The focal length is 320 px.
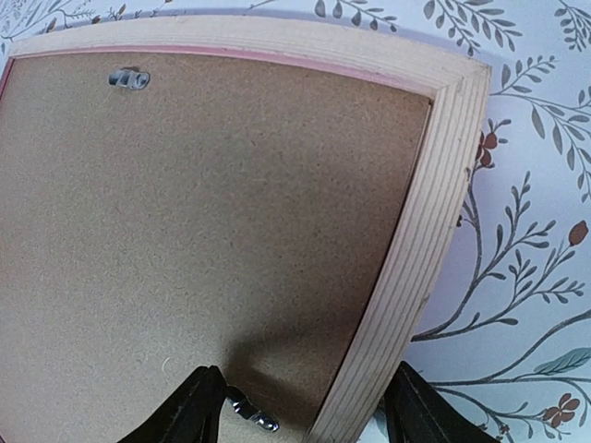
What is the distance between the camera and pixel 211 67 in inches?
4.33

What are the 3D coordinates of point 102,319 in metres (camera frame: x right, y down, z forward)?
(-0.089, 0.046, 0.120)

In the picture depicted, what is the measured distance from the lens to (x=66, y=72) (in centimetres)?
13.9

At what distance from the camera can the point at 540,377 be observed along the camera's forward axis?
0.079 meters

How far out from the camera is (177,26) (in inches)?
4.26

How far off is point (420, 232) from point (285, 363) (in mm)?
61

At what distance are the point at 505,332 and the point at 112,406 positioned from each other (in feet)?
0.570

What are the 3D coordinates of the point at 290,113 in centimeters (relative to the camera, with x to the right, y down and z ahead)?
(-0.2, -3.6, 10.2)

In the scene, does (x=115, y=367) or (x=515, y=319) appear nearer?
(x=515, y=319)

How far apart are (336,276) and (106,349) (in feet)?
0.366

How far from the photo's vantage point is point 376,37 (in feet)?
0.293

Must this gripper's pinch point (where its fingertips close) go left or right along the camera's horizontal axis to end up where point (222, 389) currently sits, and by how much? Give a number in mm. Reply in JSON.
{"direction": "left", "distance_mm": 28}

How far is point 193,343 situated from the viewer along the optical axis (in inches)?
4.23

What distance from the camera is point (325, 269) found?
0.097m

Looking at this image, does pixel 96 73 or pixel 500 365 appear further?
pixel 96 73

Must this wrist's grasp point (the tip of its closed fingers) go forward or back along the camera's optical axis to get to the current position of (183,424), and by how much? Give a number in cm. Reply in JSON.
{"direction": "back", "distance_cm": 3.0}

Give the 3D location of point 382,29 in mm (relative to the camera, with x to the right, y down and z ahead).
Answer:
(31, -70, 98)

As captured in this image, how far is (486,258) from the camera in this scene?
0.088m

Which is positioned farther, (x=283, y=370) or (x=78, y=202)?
(x=78, y=202)

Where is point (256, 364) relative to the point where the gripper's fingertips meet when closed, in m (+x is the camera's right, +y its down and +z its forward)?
(-0.016, -0.002, 0.008)

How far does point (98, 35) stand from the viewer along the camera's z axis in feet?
0.406

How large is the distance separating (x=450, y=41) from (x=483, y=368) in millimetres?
115

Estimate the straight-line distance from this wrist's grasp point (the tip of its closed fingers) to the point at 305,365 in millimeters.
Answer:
6

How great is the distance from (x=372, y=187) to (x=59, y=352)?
0.179 meters

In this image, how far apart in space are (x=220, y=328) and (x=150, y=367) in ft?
0.139
